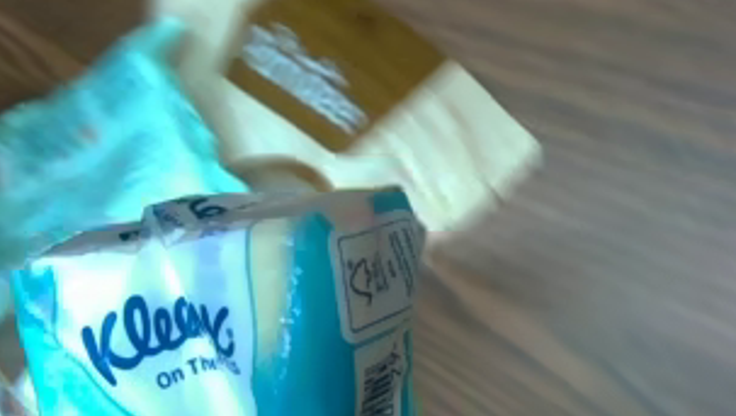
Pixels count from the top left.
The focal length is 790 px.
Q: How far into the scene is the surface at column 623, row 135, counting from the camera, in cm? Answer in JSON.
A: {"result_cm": 28.6}
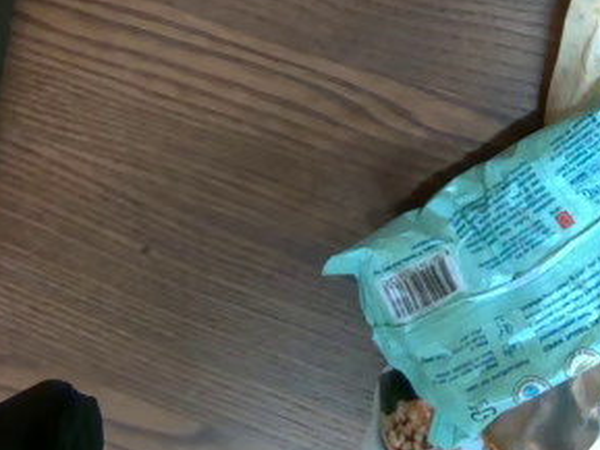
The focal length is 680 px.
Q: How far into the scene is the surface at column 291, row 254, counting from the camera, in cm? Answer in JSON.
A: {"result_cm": 27.8}
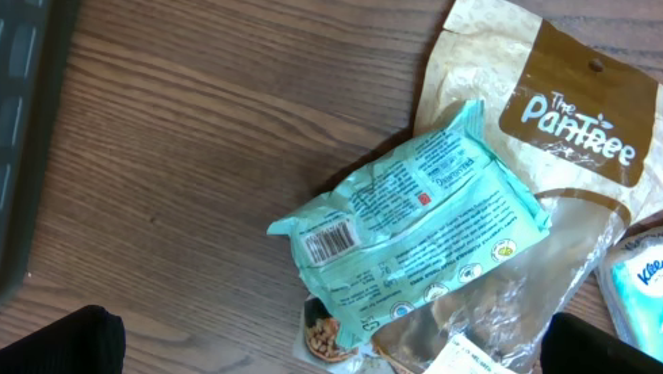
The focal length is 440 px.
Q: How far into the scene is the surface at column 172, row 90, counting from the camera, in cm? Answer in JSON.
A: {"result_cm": 26.3}
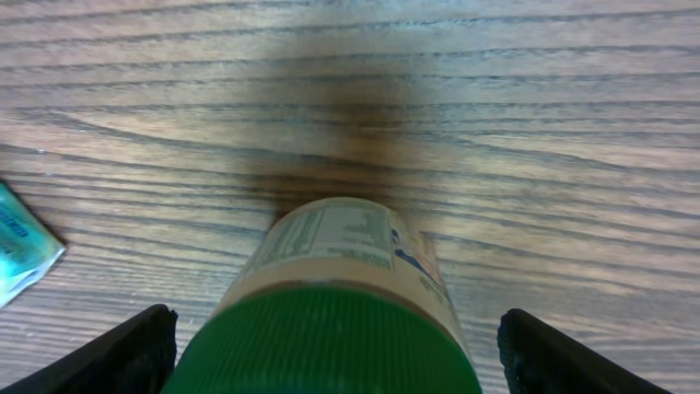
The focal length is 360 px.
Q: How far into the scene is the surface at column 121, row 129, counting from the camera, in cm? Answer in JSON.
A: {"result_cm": 12.5}
